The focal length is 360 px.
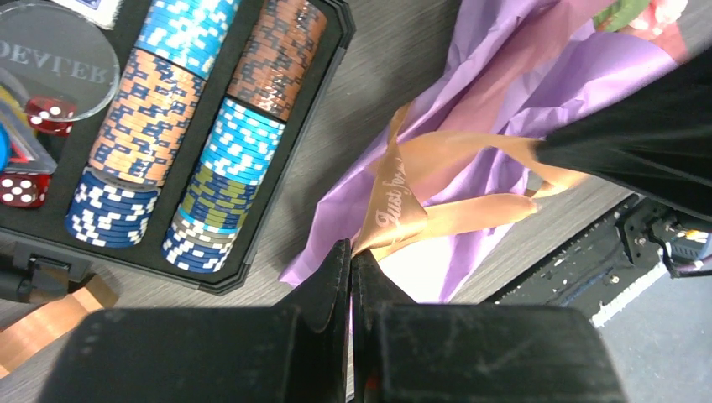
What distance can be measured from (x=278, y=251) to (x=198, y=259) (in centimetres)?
8.9

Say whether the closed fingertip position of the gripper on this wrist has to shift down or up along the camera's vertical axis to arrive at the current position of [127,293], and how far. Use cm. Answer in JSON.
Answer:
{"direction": "down", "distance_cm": 5.0}

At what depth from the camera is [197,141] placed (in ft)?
0.711

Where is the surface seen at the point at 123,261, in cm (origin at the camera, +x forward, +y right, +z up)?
(21.8, -14.1, -3.6)

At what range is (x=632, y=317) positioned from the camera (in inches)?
18.45

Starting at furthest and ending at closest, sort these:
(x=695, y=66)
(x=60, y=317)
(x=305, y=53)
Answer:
(x=60, y=317), (x=305, y=53), (x=695, y=66)

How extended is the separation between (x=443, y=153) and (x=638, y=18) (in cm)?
24.4

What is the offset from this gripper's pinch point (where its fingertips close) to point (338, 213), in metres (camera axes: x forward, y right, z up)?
(0.125, -0.010, 0.010)

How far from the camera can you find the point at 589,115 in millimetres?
162

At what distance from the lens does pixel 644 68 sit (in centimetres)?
27.0

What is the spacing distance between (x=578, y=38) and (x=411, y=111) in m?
0.173

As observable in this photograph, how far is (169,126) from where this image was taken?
200 millimetres

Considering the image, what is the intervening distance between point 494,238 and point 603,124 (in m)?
0.158

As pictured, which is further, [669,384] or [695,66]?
[669,384]

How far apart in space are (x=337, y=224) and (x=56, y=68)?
18.7 centimetres

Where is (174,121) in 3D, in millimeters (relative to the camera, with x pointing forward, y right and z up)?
(201, -101, 45)

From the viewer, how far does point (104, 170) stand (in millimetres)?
192

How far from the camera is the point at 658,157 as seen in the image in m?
0.146

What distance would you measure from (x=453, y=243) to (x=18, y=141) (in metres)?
0.295

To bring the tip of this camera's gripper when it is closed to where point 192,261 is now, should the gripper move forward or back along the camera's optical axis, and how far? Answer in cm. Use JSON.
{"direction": "forward", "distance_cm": 6.7}

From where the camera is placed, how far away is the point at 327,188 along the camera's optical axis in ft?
1.000

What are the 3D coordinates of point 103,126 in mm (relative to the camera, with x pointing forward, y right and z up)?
(192, -135, 41)

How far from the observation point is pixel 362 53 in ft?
0.958

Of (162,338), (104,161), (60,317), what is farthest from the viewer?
(60,317)

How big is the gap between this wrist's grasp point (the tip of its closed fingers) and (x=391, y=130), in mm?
115

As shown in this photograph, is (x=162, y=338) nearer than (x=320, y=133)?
Yes

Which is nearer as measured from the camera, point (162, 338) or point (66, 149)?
point (162, 338)
